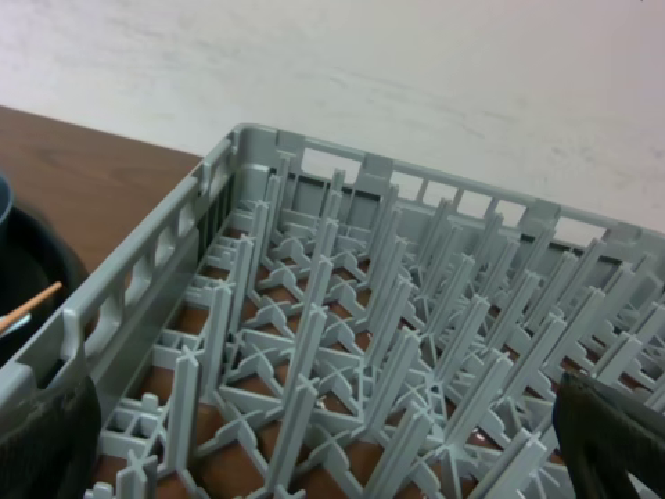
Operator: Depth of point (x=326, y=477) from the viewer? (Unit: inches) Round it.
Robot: 10 inches.
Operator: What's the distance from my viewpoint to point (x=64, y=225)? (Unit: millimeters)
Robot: 403 millimeters.
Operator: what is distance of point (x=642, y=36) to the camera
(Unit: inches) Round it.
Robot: 20 inches.
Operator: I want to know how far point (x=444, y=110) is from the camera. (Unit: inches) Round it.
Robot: 22 inches.
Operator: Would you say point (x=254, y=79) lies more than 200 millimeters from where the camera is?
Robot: Yes.
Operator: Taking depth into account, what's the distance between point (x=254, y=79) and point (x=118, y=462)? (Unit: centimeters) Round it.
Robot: 45 centimeters.
